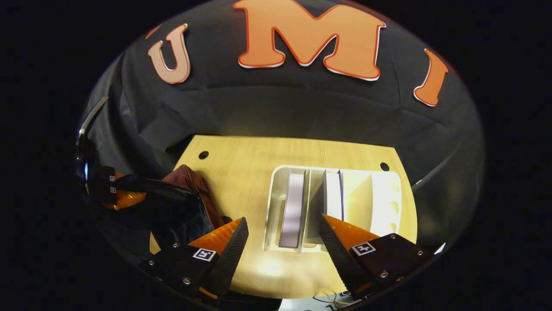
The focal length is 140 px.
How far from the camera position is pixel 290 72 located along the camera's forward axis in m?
0.289

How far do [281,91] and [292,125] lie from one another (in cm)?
17.7

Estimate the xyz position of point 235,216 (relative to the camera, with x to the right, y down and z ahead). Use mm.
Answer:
(-135, 212, 405)

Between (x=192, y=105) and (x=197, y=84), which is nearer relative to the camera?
(x=197, y=84)

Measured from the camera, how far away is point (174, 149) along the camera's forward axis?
1.937 feet

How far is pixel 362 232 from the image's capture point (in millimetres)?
88

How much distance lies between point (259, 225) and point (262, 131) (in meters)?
0.417

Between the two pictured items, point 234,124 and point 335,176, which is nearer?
point 335,176

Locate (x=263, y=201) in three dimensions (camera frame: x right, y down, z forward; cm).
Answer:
(-4.2, 15.7, 43.7)

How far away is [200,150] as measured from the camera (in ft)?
1.990

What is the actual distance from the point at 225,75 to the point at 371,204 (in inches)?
21.55

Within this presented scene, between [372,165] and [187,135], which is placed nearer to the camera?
[372,165]

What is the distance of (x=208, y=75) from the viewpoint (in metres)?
0.309

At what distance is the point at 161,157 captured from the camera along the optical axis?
0.481 m

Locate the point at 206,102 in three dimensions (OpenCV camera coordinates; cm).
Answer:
(-26.0, -23.9, 42.7)

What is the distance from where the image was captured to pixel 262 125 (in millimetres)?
533

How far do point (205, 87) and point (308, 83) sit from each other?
0.331m

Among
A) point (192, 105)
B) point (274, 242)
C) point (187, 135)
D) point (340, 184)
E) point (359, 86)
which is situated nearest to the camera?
point (340, 184)

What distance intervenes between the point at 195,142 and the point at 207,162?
0.650 feet

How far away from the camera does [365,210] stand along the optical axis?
271 millimetres

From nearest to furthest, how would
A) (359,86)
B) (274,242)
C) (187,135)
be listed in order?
1. (359,86)
2. (274,242)
3. (187,135)

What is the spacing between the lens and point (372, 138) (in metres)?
0.502

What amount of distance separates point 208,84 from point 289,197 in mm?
442
